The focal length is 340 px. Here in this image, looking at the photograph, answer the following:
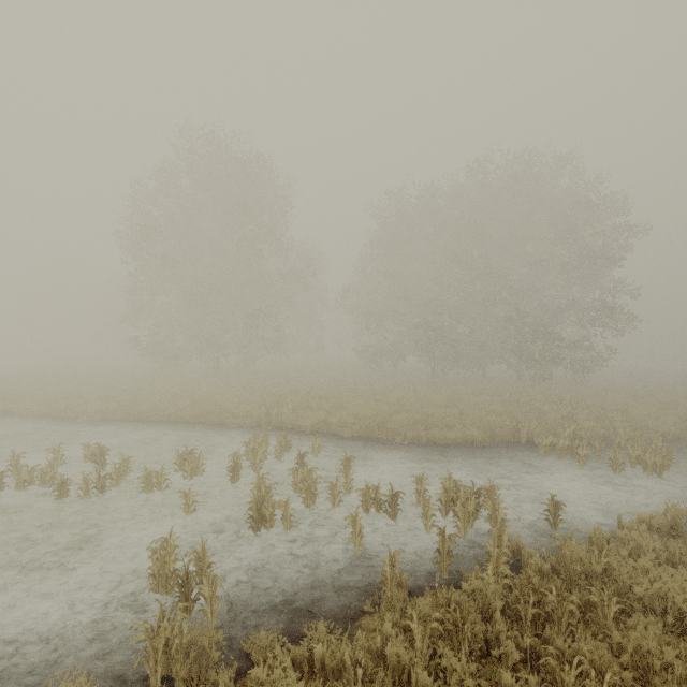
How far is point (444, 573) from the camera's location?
5.48 m

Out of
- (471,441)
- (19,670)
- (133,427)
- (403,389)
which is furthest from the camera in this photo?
(403,389)

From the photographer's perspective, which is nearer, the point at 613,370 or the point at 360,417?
the point at 360,417

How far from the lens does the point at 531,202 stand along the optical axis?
79.3 feet

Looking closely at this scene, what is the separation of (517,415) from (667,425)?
5247 mm

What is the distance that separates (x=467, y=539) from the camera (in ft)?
21.9

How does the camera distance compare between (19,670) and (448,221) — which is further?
(448,221)

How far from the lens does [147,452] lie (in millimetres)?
11344

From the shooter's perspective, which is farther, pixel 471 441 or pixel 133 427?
pixel 133 427

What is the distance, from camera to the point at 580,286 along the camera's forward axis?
82.0 feet

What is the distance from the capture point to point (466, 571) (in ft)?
18.6

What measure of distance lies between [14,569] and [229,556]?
139 inches

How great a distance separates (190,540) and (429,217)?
27485 millimetres

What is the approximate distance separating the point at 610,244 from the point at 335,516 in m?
23.2

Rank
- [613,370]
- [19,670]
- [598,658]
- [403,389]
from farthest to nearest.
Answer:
[613,370] → [403,389] → [19,670] → [598,658]

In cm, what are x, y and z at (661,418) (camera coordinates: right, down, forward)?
(1387, 325, 1497)

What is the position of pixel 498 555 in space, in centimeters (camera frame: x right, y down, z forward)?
(241, 330, 535)

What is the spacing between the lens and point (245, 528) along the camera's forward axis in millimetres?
7078

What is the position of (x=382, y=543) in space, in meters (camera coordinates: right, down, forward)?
(0.74, 3.79, 6.50)

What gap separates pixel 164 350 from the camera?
2627 cm

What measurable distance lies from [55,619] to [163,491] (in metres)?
3.71

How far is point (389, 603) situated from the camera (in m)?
4.55
